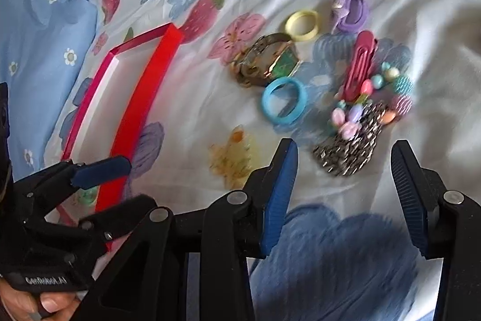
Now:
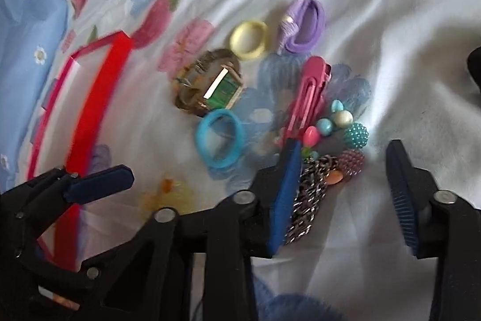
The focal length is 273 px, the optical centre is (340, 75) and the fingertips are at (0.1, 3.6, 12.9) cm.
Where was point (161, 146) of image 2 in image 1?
[222, 114]
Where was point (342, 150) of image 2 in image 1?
[393, 97]
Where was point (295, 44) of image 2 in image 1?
[346, 24]
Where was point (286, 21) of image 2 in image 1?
[337, 7]
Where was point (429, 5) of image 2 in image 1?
out of view
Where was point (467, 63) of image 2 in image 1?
out of view
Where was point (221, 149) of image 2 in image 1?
[285, 109]
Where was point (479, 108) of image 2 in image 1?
out of view
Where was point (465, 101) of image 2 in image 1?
out of view
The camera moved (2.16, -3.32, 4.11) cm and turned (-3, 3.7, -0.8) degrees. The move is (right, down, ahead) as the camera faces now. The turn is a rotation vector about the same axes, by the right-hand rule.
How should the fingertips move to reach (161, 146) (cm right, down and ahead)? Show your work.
In image 1: (222, 114)
Lens distortion: too large to triangulate
Depth ≈ 17.4 cm
Right of the camera ≈ -13.9 cm
Down from the camera ≈ 5.5 cm
Offset = (right, down, depth) - fingertips = (-13.9, 5.5, 17.4) - (0.1, 3.6, 12.9) = (-14.0, 1.9, 4.5) cm
Would the fingertips close on that exact spot? no
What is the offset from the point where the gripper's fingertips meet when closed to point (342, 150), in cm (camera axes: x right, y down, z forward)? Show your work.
In image 1: (393, 97)
Lens distortion: small
Without the rotation = (393, 97) rotated by (3, -3.7, 0.8) degrees = (375, 83)
Parallax in y = 83 - 150 = -67 px
Pixels from centre = 83 - 75 = 8 px
Depth = (focal length · move down - pixels from centre · move ahead) / parallax = (273 · (-3.32) - 8 · 4.11) / (-67) = (-906.36 - 32.88) / (-67) = -939.24 / (-67) = 14.0 cm
Right of the camera = (x - centre x) · depth / focal length = (342 - 340) · 14.0 / 273 = 0.1 cm
Down from the camera = (y - centre y) · depth / focal length = (150 - 75) · 14.0 / 273 = 3.8 cm
Offset = (right, down, depth) - fingertips = (0.1, 3.8, 14.0) - (0.1, 3.6, 12.9) = (0.0, 0.2, 1.1) cm
Would the fingertips close on that exact spot? maybe
